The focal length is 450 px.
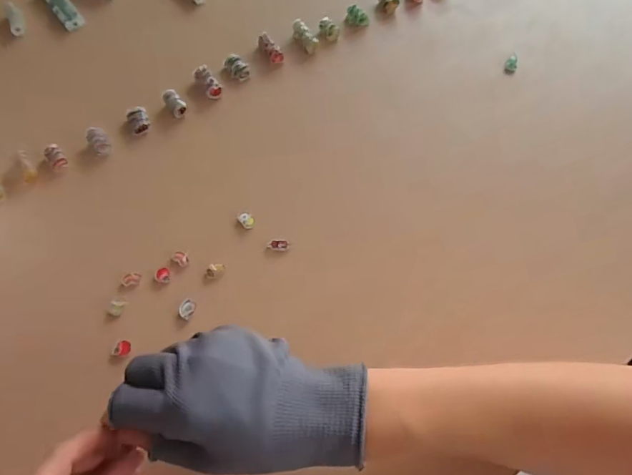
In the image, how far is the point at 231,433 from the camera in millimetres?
236

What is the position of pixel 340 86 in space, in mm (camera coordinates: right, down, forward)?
(25, -152, 452)

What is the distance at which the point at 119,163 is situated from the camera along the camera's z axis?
41.8cm

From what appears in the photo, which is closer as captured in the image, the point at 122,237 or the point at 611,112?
the point at 122,237

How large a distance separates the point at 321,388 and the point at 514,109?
0.333 m

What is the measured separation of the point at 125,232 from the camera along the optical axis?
382mm

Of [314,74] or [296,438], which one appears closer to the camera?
[296,438]

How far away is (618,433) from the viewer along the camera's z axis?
237mm

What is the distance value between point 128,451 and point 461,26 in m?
0.496

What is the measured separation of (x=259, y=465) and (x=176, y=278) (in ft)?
0.548

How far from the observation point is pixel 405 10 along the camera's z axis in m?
0.500

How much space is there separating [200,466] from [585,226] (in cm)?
35.2

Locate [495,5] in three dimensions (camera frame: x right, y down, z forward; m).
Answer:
(0.198, -0.257, 0.498)

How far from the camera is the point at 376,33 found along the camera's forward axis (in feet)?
1.591

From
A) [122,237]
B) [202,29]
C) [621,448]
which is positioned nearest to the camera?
[621,448]

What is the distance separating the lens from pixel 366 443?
244mm

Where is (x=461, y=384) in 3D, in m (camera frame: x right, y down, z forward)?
(0.085, 0.086, 0.262)

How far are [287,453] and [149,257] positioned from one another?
0.658ft

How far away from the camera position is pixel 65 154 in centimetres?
41.6

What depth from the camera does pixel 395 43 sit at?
478 millimetres

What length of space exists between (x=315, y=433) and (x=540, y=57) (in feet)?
1.403

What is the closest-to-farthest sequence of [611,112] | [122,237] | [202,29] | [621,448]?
[621,448], [122,237], [611,112], [202,29]

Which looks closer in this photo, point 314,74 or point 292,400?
point 292,400
